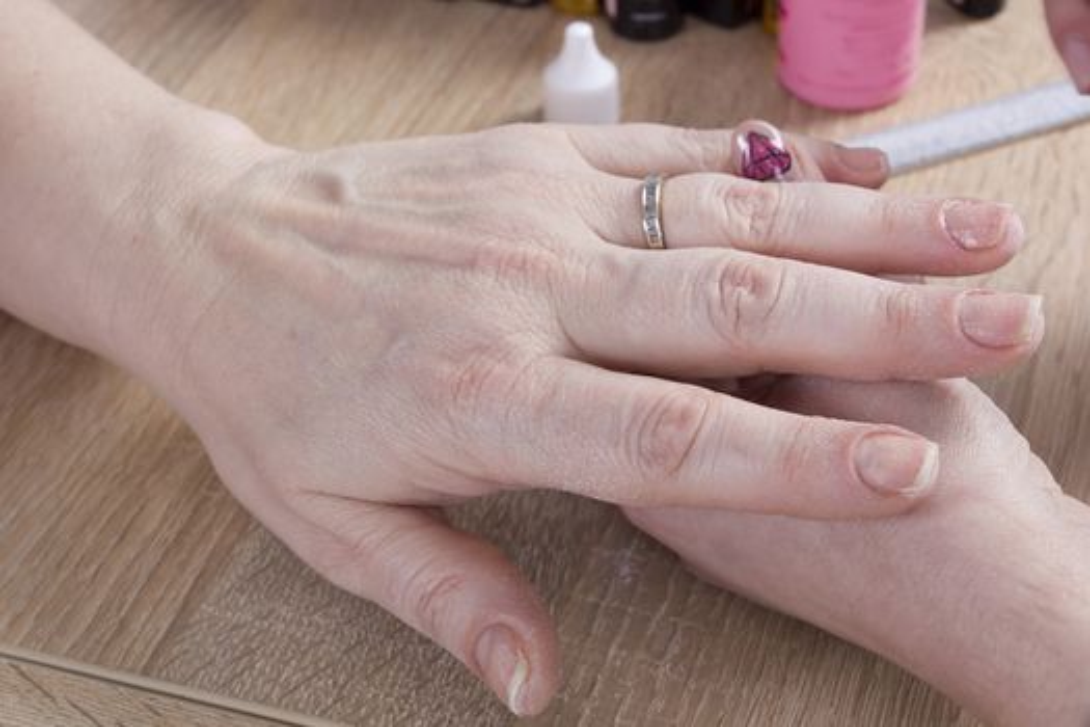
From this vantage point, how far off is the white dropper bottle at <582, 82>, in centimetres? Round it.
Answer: ~88 centimetres
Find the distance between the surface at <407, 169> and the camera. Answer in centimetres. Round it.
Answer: ~78 centimetres
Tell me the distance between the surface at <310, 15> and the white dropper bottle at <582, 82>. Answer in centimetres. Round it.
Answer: ~15 centimetres
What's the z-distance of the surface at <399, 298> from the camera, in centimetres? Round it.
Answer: ~73 centimetres
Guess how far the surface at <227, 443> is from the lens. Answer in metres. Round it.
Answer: ~0.75 metres
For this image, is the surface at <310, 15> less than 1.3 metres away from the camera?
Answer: yes
